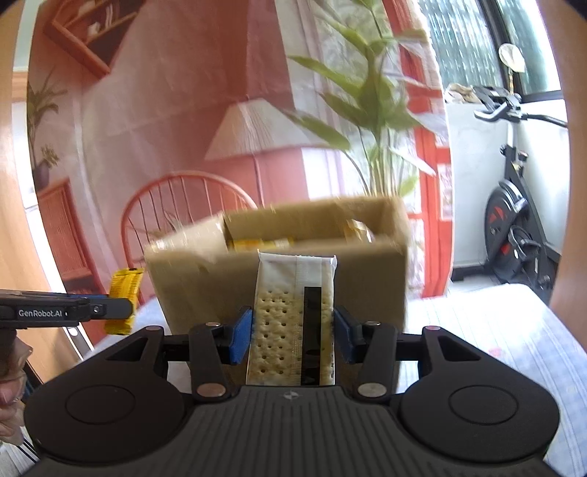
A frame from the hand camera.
Is the spot at pixel (228, 140) nearer than 260 mm to the camera or not?
Answer:
No.
what is distance of the spot at pixel (332, 182) to the camera
Answer in mm. Answer in a sentence.
Answer:
It's 618 mm away.
The spot at pixel (477, 141) is further than the spot at pixel (177, 418) by how much in mm? Tell me briefly.
Answer:
Close to 1211 mm.
As seen in the photo, which lies farther from the camera: the spot at pixel (85, 246) or the spot at pixel (436, 68)? Answer in a sentence.
Answer:
That's the spot at pixel (85, 246).
For this image, is the spot at pixel (370, 36) less than 220 mm away from the camera?
Answer:
No.
